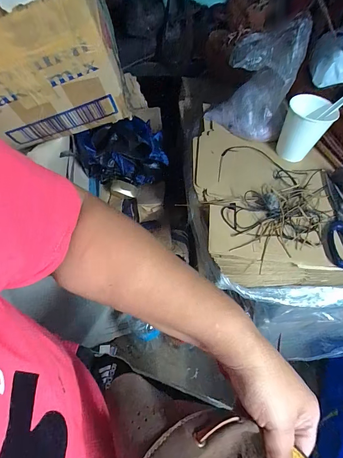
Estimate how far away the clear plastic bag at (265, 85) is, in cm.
45.7
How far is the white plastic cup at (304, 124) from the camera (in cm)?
45.7
